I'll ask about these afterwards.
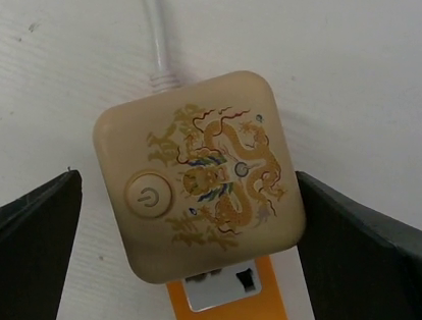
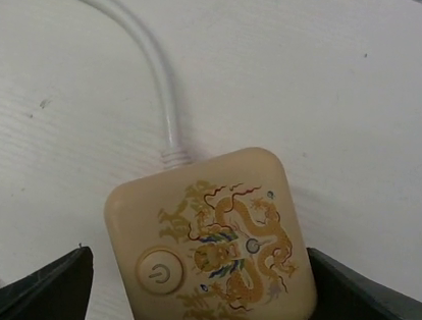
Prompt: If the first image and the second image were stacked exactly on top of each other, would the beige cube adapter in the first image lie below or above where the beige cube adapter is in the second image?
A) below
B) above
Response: B)

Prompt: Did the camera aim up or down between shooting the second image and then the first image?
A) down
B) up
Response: A)

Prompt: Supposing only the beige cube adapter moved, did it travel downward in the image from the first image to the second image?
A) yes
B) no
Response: A)

